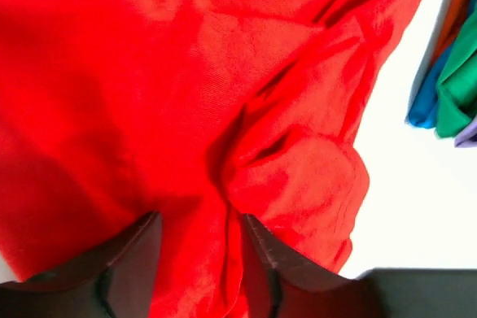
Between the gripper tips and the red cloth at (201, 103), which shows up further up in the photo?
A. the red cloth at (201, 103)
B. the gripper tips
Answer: A
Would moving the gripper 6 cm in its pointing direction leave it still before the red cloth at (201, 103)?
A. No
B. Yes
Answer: A
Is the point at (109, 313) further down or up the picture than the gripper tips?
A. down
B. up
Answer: A
